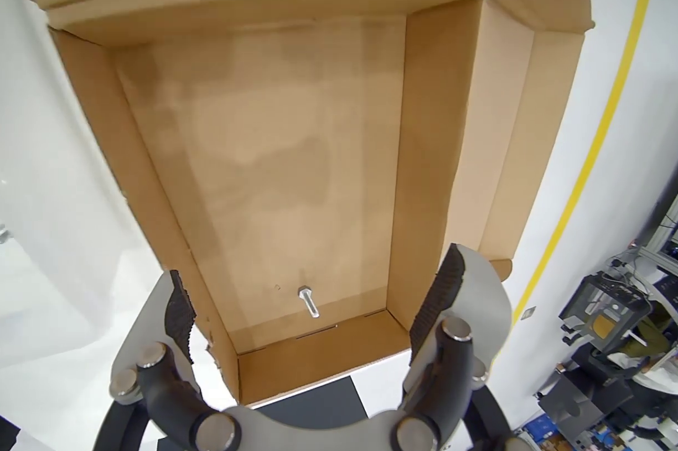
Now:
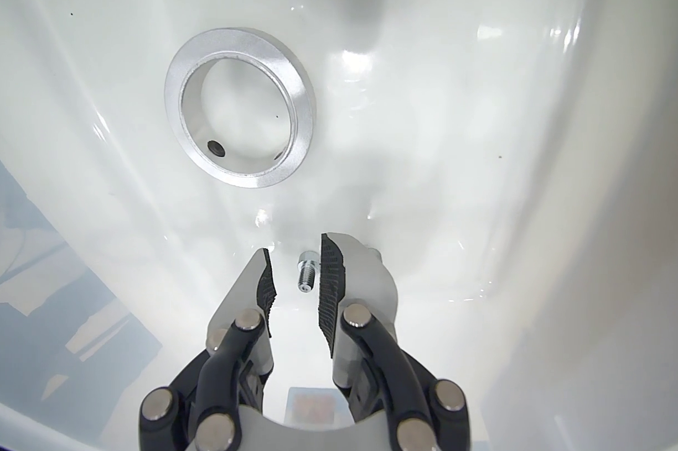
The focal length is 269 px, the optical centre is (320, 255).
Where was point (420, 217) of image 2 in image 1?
[22, 189]
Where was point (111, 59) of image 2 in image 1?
out of view
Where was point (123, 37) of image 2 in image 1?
out of view
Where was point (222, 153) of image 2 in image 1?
out of view
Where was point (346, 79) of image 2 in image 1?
out of view
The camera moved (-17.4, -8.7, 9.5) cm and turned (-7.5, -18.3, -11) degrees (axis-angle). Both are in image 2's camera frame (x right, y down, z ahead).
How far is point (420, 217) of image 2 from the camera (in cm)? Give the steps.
Same point in image 1: (22, 189)
Lens distortion: too large to triangulate
Estimated depth ≈ 12.4 cm
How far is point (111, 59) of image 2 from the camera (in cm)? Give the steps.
Same point in image 1: out of view, so can't triangulate
Estimated depth ≈ 9.0 cm
